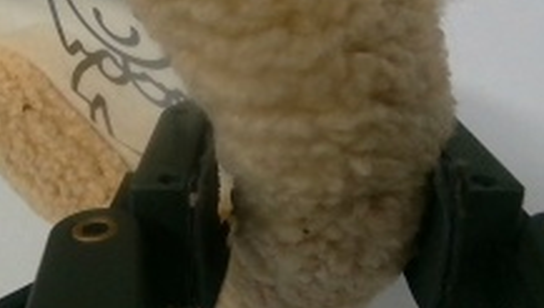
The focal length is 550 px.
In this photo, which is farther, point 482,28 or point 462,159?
point 482,28

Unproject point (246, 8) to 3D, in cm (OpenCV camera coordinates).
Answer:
(-0.3, -1.7, 6.3)

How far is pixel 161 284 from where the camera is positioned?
78 mm

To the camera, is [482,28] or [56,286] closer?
[56,286]

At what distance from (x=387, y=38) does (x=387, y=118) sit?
11mm

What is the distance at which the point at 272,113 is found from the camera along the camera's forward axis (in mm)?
71

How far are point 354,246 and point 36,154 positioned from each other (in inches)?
3.81

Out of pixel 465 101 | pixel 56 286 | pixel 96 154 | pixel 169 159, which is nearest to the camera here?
pixel 56 286

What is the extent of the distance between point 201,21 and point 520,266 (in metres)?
0.051

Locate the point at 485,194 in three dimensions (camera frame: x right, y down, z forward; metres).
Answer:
(0.029, 0.005, 0.075)

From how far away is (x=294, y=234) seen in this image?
0.082 metres

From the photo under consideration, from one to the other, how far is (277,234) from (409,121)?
2.5cm

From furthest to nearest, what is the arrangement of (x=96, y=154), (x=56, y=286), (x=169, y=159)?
(x=96, y=154) → (x=169, y=159) → (x=56, y=286)

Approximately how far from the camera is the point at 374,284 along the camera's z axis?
0.089 m

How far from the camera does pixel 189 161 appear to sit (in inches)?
3.14

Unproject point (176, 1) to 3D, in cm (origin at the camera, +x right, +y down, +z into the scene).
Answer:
(-1.2, -1.8, 6.4)

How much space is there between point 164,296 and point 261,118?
0.097 ft

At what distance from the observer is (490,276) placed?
3.12 inches

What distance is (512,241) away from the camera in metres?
0.077

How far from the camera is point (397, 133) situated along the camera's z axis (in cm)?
7.7

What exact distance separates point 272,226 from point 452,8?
145 millimetres

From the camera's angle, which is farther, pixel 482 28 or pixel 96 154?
pixel 482 28

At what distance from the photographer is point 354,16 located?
6.6 centimetres
